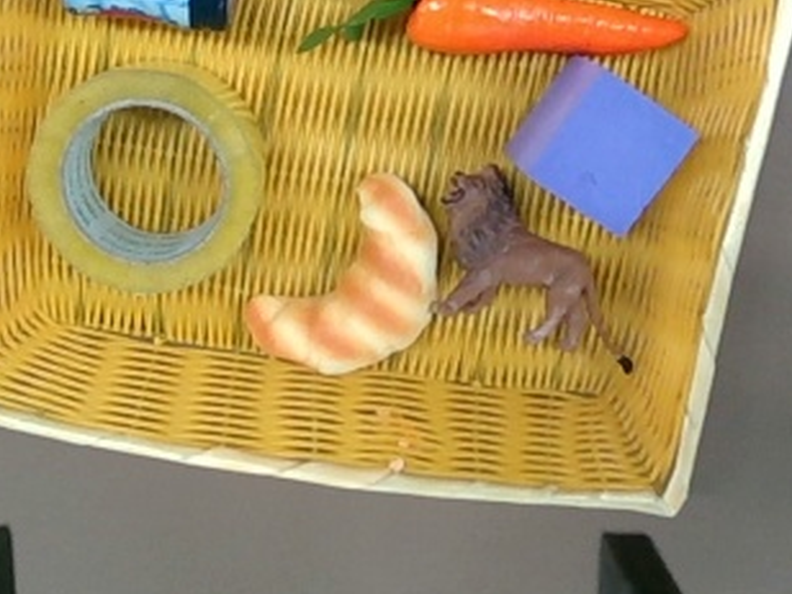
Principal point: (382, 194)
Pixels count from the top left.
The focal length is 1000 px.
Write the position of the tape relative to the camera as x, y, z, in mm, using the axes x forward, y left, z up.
[495, 121, -33]
